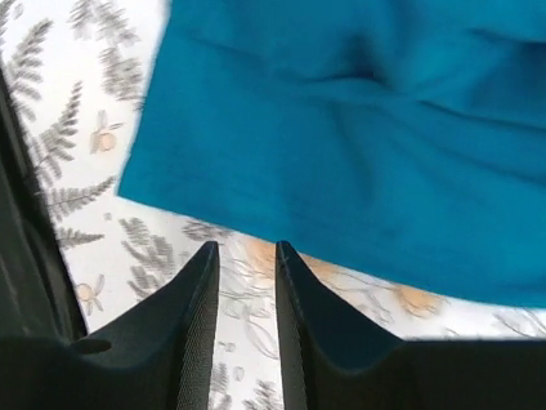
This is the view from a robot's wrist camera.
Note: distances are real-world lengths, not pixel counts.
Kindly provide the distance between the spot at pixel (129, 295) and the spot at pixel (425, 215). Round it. About 13 centimetres.
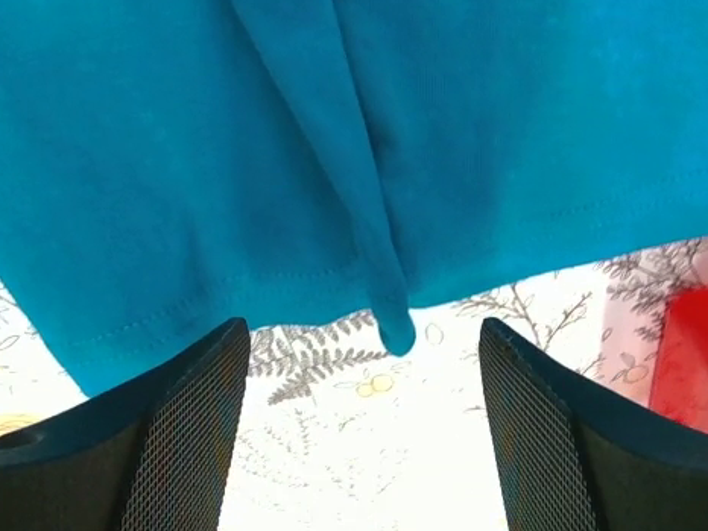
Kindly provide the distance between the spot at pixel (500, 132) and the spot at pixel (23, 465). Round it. About 13 centimetres.
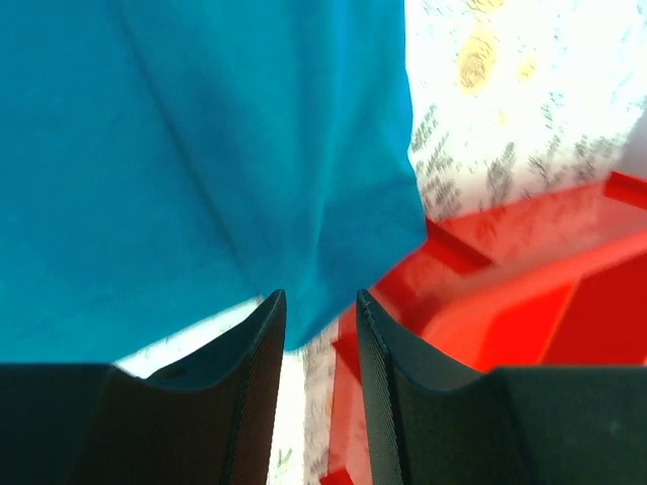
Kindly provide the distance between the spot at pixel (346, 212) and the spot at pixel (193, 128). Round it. About 8 centimetres.
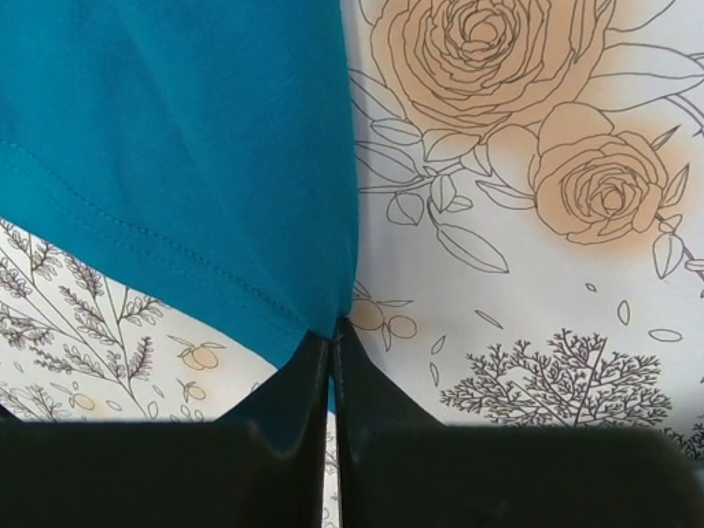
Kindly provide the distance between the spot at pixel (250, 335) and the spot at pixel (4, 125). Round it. About 9 centimetres.
